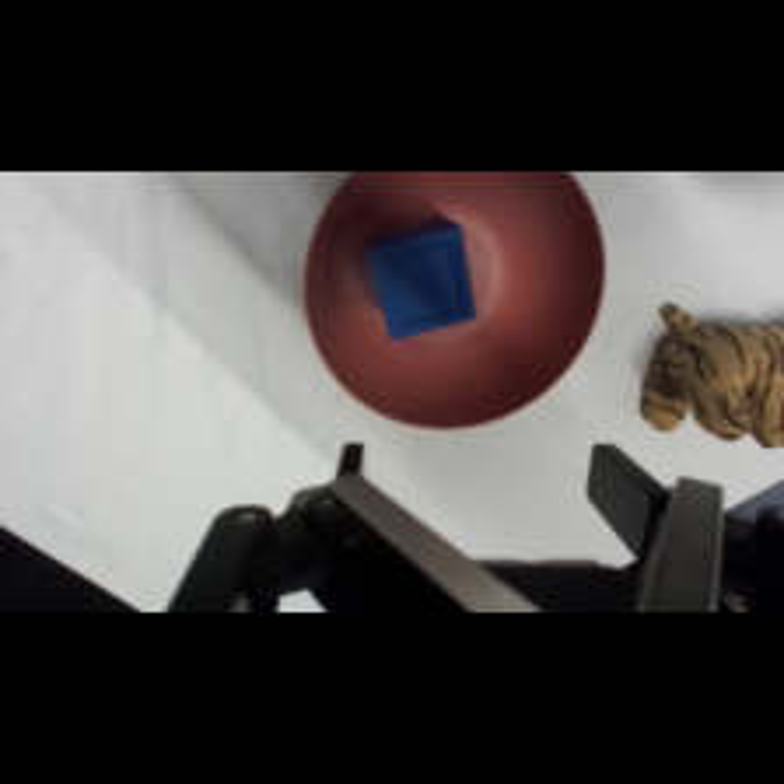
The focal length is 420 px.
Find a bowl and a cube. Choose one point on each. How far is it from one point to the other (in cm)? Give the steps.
Bowl: at (526, 334), depth ≈ 29.6 cm
Cube: at (421, 278), depth ≈ 27.6 cm
Gap in the image plane ≈ 8.2 cm
Depth gap = 29.6 − 27.6 = 2.0 cm
Distance = √(gap in the image plane² + depth gap²) = √(8.2² + 2.0²) = 8.4 cm
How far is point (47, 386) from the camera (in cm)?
32.7
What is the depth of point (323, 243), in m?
0.245
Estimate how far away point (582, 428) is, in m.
0.352
